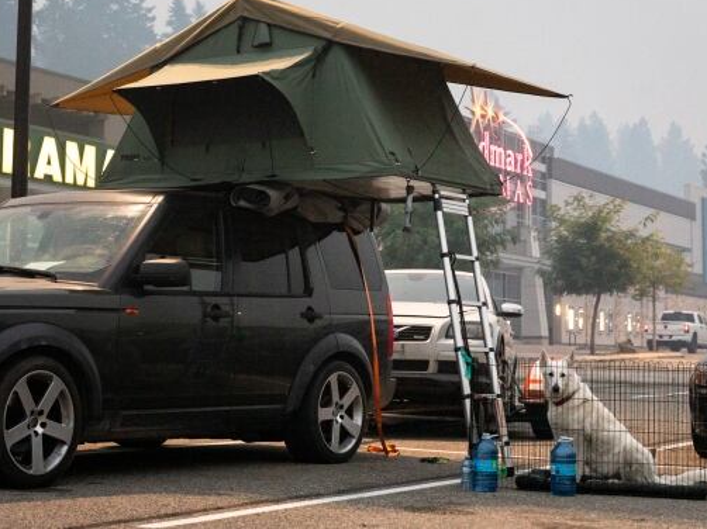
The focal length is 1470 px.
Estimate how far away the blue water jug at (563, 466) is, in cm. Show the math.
Opposite edges: (563, 436), (563, 496)
Actual span ≈ 36.3 cm
Span in pixels = 496 − 436 = 60 px
Depth = focal length × actual span / span in pixels = 1470 × 36.3 / 60 = 889.3 cm
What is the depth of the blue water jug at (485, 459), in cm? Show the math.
Opposite edges: (485, 433), (485, 492)
Actual span ≈ 36.5 cm
Span in pixels = 492 − 433 = 59 px
Depth = focal length × actual span / span in pixels = 1470 × 36.5 / 59 = 909.4 cm
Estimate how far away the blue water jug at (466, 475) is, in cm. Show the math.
Opposite edges: (467, 456), (467, 491)
Actual span ≈ 21.5 cm
Span in pixels = 491 − 456 = 35 px
Depth = focal length × actual span / span in pixels = 1470 × 21.5 / 35 = 903.0 cm
